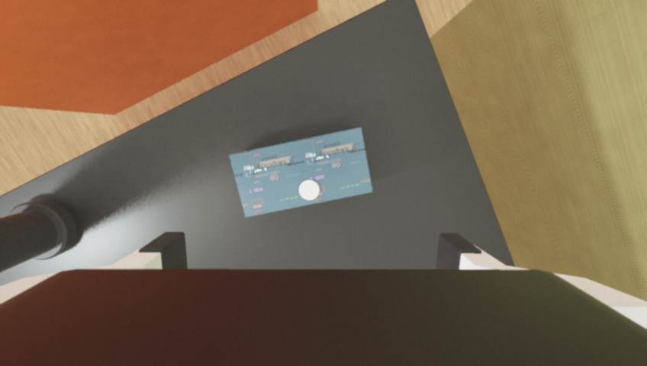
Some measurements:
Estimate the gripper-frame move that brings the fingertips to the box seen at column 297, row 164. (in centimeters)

Left 2.1 cm, up 1.3 cm, forward 23.7 cm.

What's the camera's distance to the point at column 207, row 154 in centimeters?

~41.7 cm.

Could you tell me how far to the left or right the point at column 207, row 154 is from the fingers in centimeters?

Left 15.7 cm.

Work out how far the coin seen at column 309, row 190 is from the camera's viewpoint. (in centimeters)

~35.9 cm.

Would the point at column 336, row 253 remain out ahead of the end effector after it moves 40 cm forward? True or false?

False.

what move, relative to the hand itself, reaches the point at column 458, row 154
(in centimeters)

Right 20.9 cm, up 2.0 cm, forward 29.5 cm.

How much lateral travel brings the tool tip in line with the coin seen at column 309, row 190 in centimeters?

Left 0.7 cm.

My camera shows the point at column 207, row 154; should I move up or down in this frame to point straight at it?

Up.

